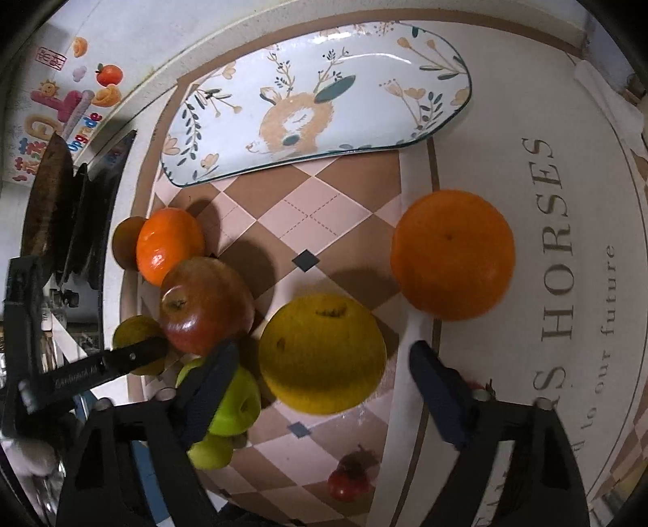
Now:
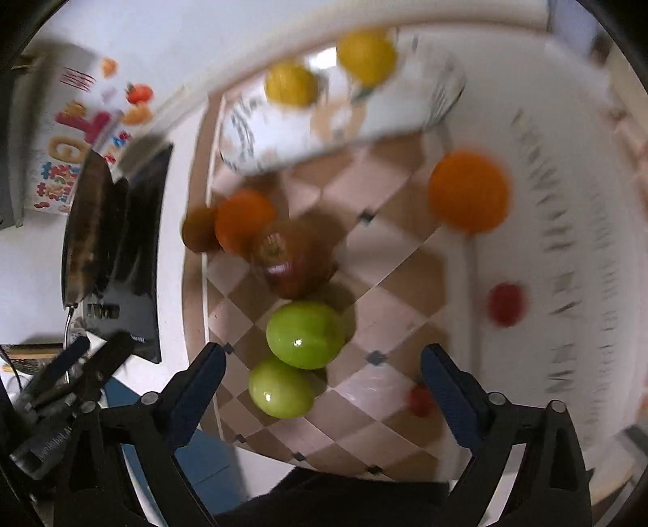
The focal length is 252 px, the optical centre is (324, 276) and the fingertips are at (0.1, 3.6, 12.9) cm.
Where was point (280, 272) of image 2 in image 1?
[180, 330]
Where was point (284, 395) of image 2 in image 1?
[200, 453]
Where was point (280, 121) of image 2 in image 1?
[229, 120]
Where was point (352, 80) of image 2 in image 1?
[323, 76]
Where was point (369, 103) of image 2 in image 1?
[337, 107]
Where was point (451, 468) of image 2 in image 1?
out of view
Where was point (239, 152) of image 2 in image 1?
[180, 155]
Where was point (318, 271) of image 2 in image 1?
[230, 331]
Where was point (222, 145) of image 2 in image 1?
[167, 144]
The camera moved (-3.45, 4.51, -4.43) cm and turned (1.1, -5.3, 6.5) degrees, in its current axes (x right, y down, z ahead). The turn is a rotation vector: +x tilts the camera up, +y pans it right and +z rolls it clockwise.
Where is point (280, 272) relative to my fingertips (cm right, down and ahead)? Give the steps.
Same point in image 1: (180, 330)
Lens distortion: too large to triangulate
Depth ≈ 17.8 cm
Right of the camera = (x - centre x) * depth / focal length = (280 - 324) * 17.8 / 252 = -3.1 cm
Down from the camera = (y - centre y) * depth / focal length = (272 - 276) * 17.8 / 252 = -0.3 cm
From the fingertips = (right, down, depth) - fingertips = (-3.1, -0.3, 17.8) - (0.1, 3.6, 12.9) = (-3.2, -3.9, 4.9) cm
Between the fingers? no
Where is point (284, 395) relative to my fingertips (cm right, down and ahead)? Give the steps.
Same point in image 1: (200, 453)
Lens distortion: too large to triangulate
Depth ≈ 18.1 cm
Right of the camera ≈ -3.2 cm
Down from the camera ≈ 9.4 cm
From the fingertips = (right, down, depth) - fingertips = (-3.2, 9.4, 18.1) - (0.1, 3.6, 12.9) = (-3.3, 5.8, 5.2) cm
Between the fingers? no
